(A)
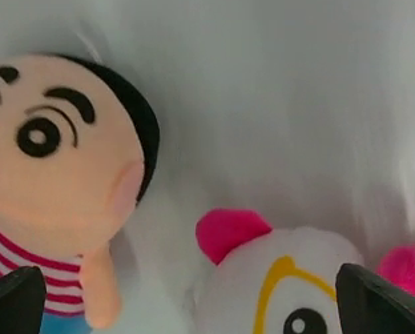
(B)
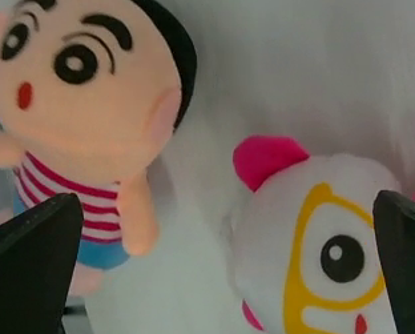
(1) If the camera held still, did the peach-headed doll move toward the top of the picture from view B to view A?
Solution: no
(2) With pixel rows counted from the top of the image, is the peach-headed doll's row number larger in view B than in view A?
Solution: no
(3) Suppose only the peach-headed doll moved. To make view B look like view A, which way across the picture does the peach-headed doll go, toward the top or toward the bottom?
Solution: toward the bottom
